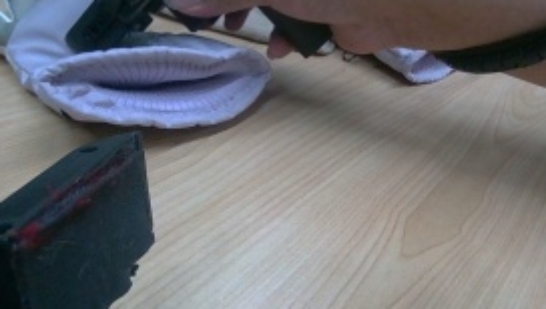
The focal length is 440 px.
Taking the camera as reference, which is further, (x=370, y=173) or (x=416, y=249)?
(x=370, y=173)

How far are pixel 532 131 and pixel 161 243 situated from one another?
0.794 ft

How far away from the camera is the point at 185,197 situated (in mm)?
202

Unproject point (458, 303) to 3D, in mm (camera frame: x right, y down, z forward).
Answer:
(70, 56, 159)

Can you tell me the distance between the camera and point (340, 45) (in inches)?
9.65

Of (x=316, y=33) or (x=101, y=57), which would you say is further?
(x=316, y=33)

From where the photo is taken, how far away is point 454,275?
0.558 ft

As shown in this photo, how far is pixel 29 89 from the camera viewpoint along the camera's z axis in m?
0.28

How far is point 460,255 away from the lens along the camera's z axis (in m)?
0.18

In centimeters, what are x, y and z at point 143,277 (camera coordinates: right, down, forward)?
(-4.6, 4.4, 16.4)

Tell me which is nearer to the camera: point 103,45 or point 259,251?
point 259,251

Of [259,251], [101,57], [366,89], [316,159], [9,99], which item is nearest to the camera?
[259,251]

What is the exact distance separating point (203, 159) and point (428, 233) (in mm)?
116

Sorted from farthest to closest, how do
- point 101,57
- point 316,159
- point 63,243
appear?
point 316,159 > point 101,57 > point 63,243

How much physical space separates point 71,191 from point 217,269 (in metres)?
0.10

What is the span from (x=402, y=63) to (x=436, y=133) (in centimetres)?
7.5

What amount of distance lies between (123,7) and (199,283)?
0.15 metres

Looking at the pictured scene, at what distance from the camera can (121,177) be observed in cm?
8.2

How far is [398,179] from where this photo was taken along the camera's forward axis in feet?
0.73

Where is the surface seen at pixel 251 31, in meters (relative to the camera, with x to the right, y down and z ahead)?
(-0.017, -0.107, 0.376)

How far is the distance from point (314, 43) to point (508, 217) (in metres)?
0.14

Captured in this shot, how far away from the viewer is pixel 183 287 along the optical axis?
161 millimetres

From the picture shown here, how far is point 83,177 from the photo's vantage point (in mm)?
74
